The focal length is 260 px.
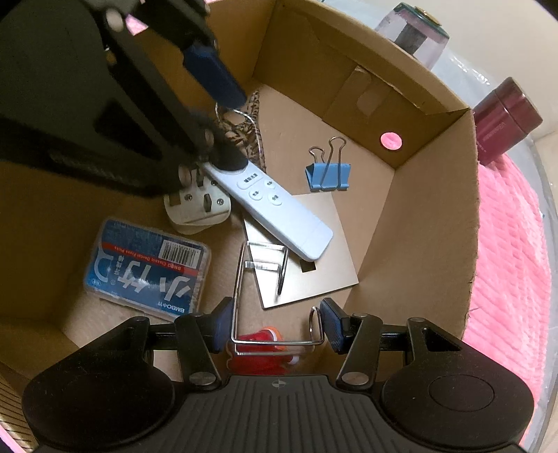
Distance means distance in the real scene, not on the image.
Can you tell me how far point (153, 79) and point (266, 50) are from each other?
9.16 inches

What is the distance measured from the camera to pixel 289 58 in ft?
0.75

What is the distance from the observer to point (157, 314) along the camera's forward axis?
0.518ft

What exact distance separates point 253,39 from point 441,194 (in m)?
0.22

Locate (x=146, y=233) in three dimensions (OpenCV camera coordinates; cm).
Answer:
(-9.0, -0.5, 16.4)

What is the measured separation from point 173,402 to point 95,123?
2.58 inches

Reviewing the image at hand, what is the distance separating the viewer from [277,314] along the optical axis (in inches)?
7.78

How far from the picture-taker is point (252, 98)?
252mm

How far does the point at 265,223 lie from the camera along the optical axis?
0.634 feet

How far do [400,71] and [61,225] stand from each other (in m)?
0.29

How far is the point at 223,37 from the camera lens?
16.0 centimetres

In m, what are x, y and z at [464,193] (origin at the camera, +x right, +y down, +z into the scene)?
(0.122, -0.031, 0.137)

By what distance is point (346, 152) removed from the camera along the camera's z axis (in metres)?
0.27

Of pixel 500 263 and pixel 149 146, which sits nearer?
pixel 149 146

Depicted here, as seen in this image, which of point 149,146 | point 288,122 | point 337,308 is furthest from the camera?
point 288,122

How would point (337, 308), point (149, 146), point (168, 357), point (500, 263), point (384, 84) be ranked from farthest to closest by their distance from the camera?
point (500, 263) → point (384, 84) → point (168, 357) → point (337, 308) → point (149, 146)

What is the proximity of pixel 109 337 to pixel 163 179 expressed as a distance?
0.178ft

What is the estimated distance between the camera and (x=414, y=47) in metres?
0.30

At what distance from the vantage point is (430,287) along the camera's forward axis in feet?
0.41

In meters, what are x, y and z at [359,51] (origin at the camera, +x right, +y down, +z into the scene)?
(0.075, -0.174, 0.184)

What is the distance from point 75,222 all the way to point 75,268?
0.146 feet

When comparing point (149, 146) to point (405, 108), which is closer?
point (149, 146)

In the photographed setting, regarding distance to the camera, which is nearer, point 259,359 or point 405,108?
point 259,359
